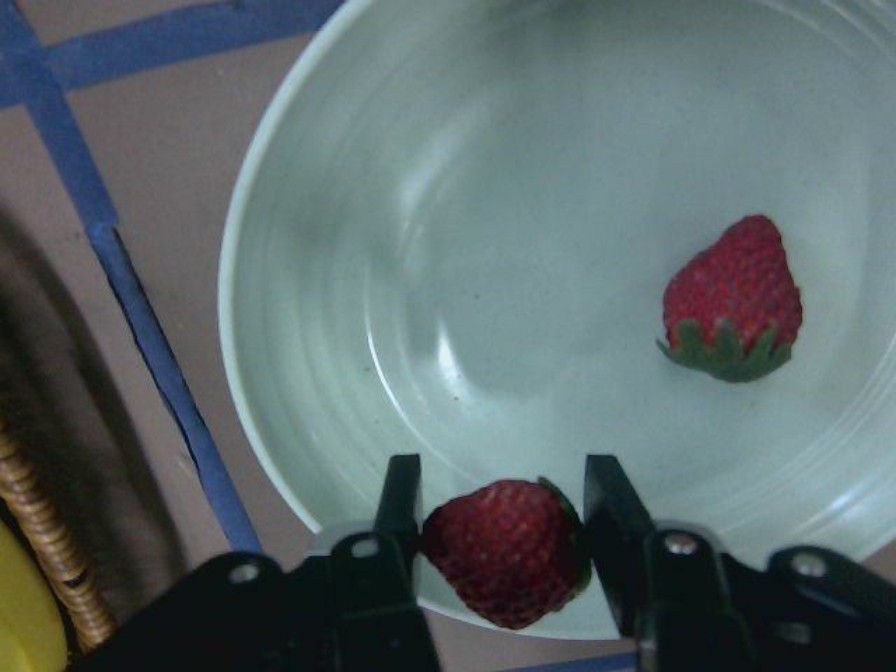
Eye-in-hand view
How far forward along the approach axis does the pale mint-green plate near column 480, row 182 sit relative to the gripper's fingertips? [m] Reply in plain English.
Answer:
Around 0.007 meters to go.
To line the hand up with the pale mint-green plate near column 480, row 182, how far left or right, and how far up or down? [m] Reply in plain English.
Answer:
0.007 meters left and 0.073 meters up.
